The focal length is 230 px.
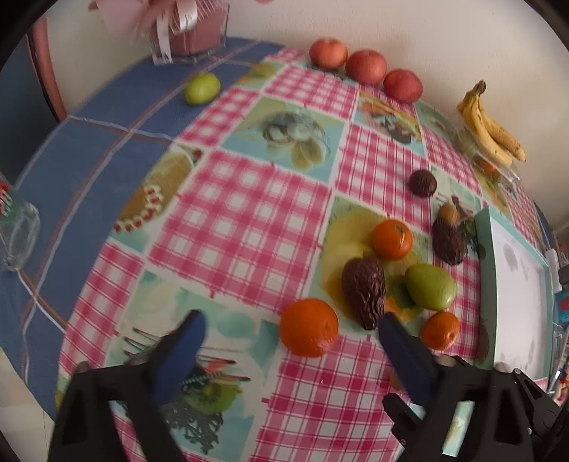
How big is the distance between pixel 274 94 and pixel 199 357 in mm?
304

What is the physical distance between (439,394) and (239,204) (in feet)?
0.592

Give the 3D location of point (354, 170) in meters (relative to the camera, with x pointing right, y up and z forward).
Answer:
(0.074, 0.065, 0.227)

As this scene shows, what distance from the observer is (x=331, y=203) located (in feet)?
0.659

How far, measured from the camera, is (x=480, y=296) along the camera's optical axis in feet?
0.617

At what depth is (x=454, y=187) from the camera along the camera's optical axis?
0.835ft

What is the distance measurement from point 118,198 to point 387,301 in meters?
0.258

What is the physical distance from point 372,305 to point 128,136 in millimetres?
301

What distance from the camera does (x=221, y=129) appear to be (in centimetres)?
22.3

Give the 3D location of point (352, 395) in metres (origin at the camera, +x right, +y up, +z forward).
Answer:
(0.050, -0.120, 0.130)

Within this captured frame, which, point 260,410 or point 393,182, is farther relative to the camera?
point 393,182

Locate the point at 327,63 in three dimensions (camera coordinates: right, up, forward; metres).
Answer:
(0.076, 0.313, 0.333)

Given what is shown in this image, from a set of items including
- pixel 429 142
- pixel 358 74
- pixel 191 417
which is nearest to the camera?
pixel 191 417

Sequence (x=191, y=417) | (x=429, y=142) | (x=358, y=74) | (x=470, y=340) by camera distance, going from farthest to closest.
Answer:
(x=358, y=74) > (x=429, y=142) > (x=470, y=340) > (x=191, y=417)

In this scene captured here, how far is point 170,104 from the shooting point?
0.236 m

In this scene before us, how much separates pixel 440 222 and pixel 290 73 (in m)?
0.304

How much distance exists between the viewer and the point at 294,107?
258 millimetres

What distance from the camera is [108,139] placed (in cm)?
19.9

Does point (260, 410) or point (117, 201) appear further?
point (117, 201)

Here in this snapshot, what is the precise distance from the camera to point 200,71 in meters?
0.285

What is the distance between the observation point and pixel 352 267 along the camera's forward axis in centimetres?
15.2

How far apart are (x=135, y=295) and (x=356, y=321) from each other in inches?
6.66

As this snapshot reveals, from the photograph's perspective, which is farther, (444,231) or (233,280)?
(444,231)
